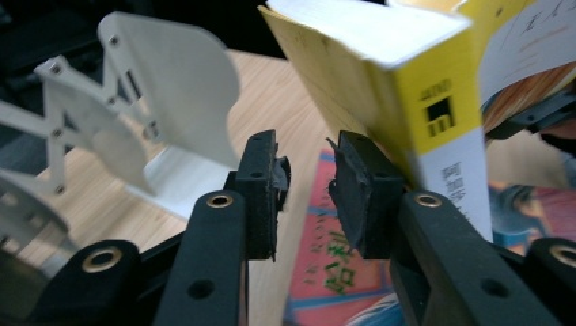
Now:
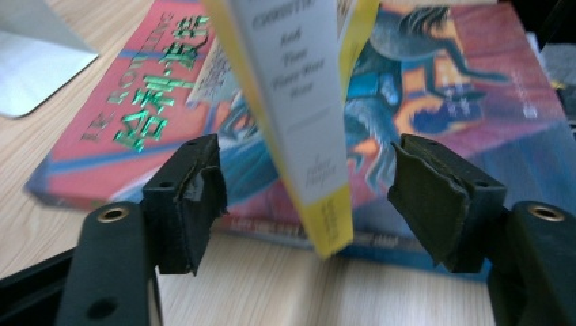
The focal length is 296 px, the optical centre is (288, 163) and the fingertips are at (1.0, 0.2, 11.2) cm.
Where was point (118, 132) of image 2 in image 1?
[326, 279]
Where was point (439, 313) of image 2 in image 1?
out of view
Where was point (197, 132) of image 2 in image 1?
[377, 284]
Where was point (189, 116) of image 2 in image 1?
[367, 269]
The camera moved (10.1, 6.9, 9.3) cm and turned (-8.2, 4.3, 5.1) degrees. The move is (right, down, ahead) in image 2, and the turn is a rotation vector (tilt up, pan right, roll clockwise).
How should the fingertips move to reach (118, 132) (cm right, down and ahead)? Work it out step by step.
Same point in image 1: (326, 279)
Lens distortion: small
Without the rotation = (326, 279) rotated by (8.2, -4.3, -5.1) degrees = (310, 229)
Shift in x = 310 - 118 = 192 px
Pixels from centre = 310 - 288 = 22 px
Depth = (focal length * move right - pixels from centre * move ahead) / shift = (296 * 10.1 - 22 * 9.3) / 192 = (2989.6 - 204.6) / 192 = 2785 / 192 = 14.5 cm
Right of the camera = (x - centre x) * depth / focal length = (118 - 288) * 14.5 / 296 = -8.3 cm
Down from the camera = (y - centre y) * depth / focal length = (132 - 163) * 14.5 / 296 = -1.5 cm
From the fingertips = (right, down, depth) - fingertips = (-8.3, -1.5, 14.5) - (1.0, 0.2, 11.2) = (-9.3, -1.7, 3.3) cm
Is that point where the fingertips would close? no
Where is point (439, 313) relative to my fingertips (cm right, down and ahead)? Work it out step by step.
Same point in image 1: out of view, so can't triangulate
Estimated depth ≈ 13.9 cm
Right of the camera = (x - centre x) * depth / focal length = (439 - 288) * 13.9 / 296 = 7.1 cm
Down from the camera = (y - centre y) * depth / focal length = (313 - 163) * 13.9 / 296 = 7.0 cm
From the fingertips = (right, down, depth) - fingertips = (7.1, 7.0, 13.9) - (1.0, 0.2, 11.2) = (6.1, 6.8, 2.7) cm
Is that point where the fingertips would close? no
